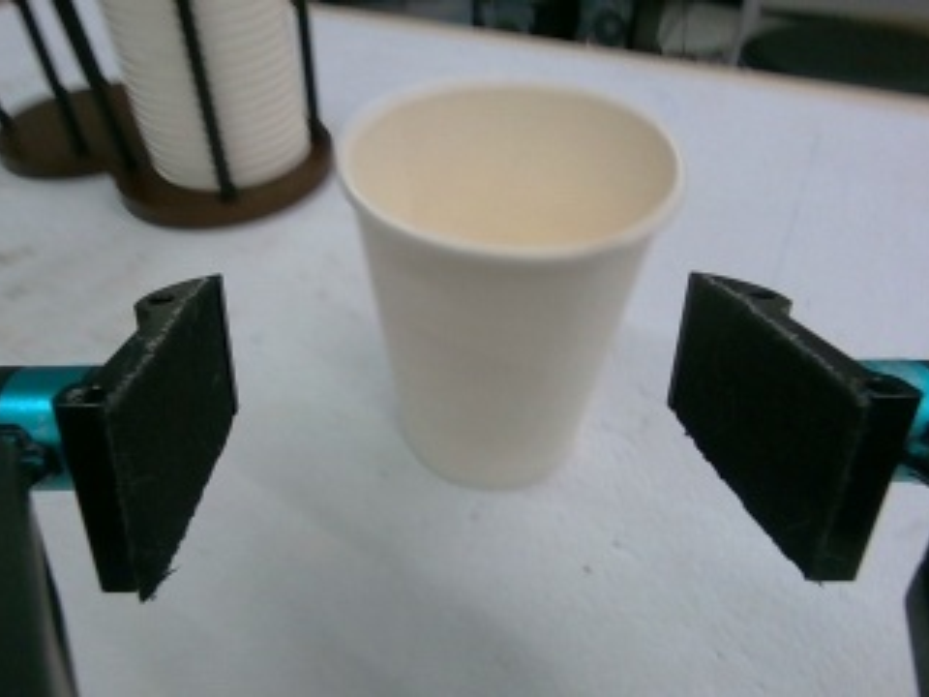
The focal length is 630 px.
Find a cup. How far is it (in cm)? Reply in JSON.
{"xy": [512, 178], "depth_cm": 17.3}
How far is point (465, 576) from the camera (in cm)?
16.1
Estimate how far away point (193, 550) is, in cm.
16.9
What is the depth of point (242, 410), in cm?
20.4
